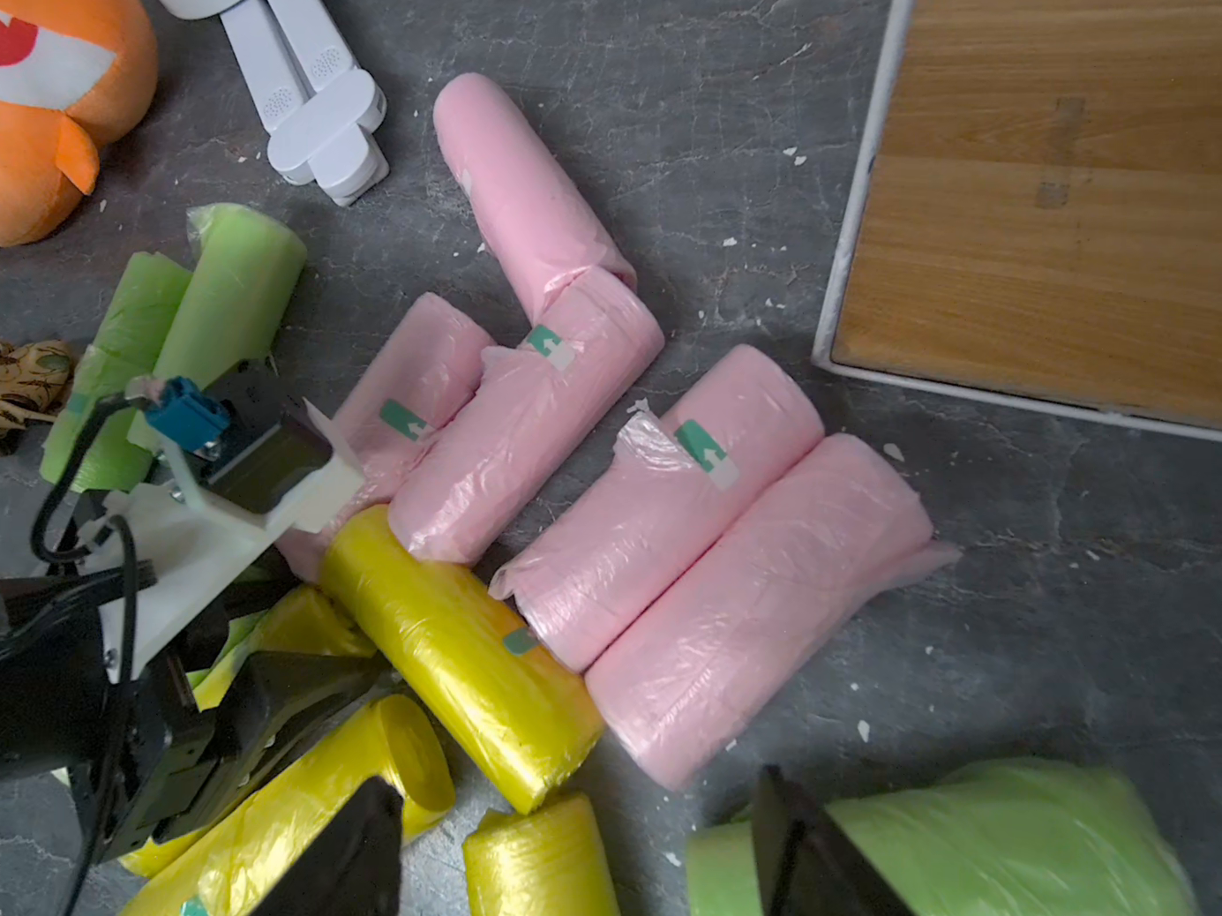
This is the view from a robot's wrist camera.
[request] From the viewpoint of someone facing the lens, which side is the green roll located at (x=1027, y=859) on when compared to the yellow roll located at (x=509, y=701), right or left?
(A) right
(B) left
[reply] B
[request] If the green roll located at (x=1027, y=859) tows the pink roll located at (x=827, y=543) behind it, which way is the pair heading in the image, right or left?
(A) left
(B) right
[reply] B
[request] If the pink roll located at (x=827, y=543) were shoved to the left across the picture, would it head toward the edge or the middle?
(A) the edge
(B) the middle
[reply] B
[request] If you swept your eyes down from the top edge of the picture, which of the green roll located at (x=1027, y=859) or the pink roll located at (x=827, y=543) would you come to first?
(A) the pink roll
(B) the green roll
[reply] A
